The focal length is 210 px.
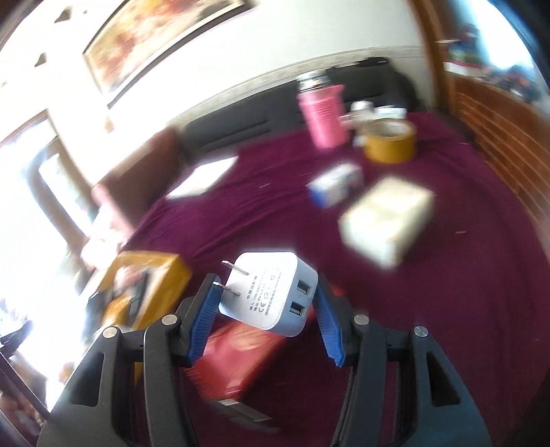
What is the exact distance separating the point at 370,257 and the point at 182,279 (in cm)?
26.1

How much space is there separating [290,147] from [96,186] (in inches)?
50.51

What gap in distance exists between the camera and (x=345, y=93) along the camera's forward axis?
1107 millimetres

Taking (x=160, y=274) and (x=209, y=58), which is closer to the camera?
(x=160, y=274)

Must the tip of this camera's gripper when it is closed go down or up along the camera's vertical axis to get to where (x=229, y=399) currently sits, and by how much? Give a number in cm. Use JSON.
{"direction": "down", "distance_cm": 12.3}

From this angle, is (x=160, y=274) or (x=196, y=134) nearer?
(x=160, y=274)

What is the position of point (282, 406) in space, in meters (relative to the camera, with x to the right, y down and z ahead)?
(0.015, 0.163, 0.139)

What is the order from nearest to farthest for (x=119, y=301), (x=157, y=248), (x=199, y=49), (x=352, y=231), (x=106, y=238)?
(x=352, y=231) → (x=119, y=301) → (x=157, y=248) → (x=199, y=49) → (x=106, y=238)

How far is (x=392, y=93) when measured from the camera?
3.174 feet

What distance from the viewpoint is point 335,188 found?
300mm

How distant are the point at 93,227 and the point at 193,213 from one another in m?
2.763

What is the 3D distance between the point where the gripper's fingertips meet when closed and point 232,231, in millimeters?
239

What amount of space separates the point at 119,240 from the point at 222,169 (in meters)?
1.385

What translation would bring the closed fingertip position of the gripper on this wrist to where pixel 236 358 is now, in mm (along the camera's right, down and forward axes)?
(-28, 90, 43)

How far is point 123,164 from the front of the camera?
120.7 cm

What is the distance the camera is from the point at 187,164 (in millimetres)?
1599

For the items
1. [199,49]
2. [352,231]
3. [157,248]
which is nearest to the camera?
[352,231]

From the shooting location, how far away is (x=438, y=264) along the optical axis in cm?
17.2

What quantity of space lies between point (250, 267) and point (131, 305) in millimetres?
304

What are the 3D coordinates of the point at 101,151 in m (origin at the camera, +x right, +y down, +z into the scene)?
(-2.106, -0.952, 2.004)

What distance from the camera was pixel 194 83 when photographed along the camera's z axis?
1402mm

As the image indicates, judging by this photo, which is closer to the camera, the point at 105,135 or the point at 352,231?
the point at 352,231

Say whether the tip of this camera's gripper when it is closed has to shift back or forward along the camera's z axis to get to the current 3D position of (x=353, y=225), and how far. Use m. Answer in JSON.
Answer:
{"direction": "forward", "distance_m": 0.087}

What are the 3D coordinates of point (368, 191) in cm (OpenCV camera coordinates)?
(16.2, -5.3, 30.3)

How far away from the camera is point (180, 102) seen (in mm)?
1539

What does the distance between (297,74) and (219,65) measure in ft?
2.018

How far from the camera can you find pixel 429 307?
0.148 metres
